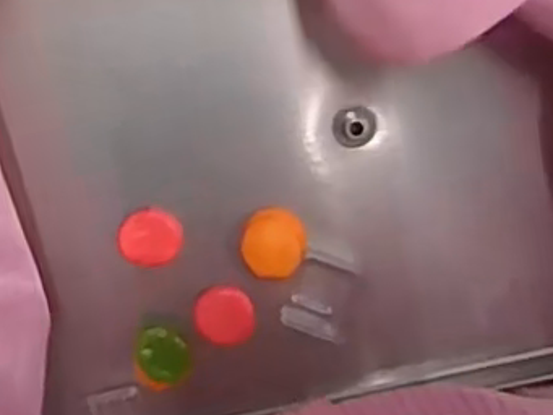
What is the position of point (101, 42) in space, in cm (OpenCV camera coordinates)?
(-8.2, -7.7, 43.1)

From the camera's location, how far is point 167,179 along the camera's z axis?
45.4 cm

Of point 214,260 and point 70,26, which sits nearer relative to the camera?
point 70,26

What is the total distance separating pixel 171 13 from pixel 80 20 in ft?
0.14

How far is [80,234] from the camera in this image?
1.469 feet

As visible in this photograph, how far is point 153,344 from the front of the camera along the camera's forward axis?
1.453 feet

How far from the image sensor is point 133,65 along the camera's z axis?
437 millimetres

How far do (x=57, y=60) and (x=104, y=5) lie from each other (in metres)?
0.03

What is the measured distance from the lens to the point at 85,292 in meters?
0.45

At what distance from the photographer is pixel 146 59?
1.435 feet

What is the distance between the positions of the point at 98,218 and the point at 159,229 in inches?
1.44

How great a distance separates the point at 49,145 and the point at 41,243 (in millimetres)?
47

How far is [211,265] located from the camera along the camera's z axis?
1.538 feet

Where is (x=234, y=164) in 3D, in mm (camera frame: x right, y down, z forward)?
(-21, -21, 462)

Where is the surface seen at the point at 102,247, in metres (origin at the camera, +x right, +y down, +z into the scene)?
(-0.084, 0.019, 0.451)

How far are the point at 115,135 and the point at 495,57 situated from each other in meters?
0.18

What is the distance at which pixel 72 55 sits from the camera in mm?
429

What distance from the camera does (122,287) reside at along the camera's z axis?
455 millimetres

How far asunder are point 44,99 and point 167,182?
0.232 ft
